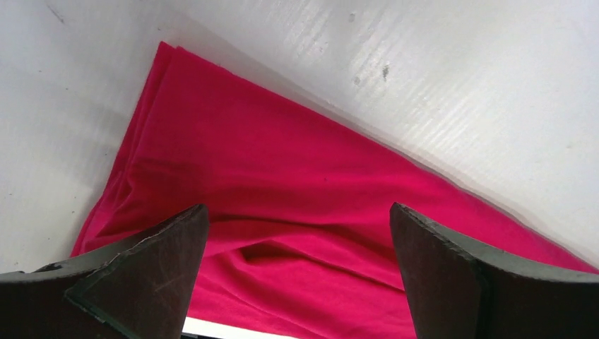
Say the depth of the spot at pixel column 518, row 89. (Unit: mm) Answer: 151 millimetres.
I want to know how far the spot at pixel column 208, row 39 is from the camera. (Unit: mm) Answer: 118 millimetres.
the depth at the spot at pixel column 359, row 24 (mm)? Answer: 122 millimetres.
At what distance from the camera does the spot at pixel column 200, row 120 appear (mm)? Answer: 132 millimetres.
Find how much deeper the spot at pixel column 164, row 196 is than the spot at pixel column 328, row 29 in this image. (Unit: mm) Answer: 26 millimetres.
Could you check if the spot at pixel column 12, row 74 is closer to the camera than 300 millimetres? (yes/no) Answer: Yes.
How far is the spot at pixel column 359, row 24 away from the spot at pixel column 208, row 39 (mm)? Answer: 62 millimetres.
